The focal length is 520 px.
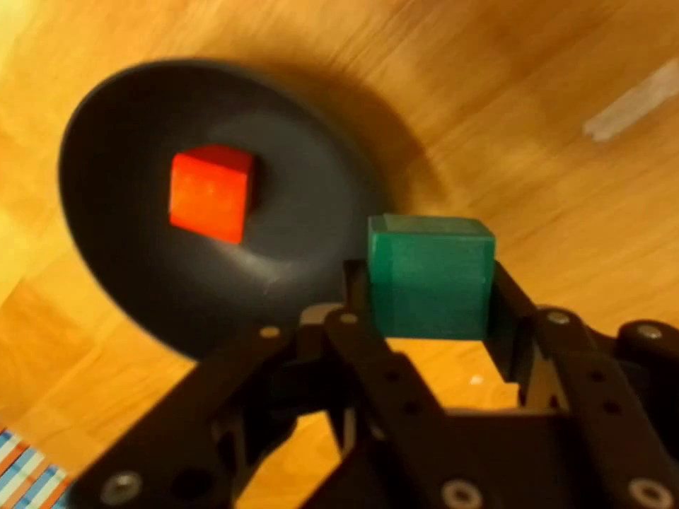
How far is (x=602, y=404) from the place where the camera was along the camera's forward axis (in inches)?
3.58

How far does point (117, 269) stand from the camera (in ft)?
0.965

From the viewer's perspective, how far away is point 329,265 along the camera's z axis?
317mm

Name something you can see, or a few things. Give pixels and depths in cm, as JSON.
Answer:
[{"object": "red cube", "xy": [208, 198], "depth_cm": 29.0}, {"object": "black bowl", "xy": [293, 202], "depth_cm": 30.5}, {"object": "pale strip", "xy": [638, 98], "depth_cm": 23.0}, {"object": "green cube", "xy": [432, 268], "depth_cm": 15.1}]

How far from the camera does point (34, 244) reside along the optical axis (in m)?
0.393

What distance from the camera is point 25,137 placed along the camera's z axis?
340mm

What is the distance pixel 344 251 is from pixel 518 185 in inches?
4.11

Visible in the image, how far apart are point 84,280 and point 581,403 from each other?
1.279ft

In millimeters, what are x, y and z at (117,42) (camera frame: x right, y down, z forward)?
(-123, -117, 287)

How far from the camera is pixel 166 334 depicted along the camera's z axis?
1.005ft

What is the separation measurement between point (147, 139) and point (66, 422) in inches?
14.95

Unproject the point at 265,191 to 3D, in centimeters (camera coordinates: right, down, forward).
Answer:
(-4.4, -3.8, 30.7)

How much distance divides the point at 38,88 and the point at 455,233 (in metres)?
0.291

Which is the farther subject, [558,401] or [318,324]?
[318,324]

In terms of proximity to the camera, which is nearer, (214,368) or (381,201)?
(214,368)

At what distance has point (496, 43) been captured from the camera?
0.770ft

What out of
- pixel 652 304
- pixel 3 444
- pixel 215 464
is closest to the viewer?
pixel 215 464

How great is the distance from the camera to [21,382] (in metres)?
0.507
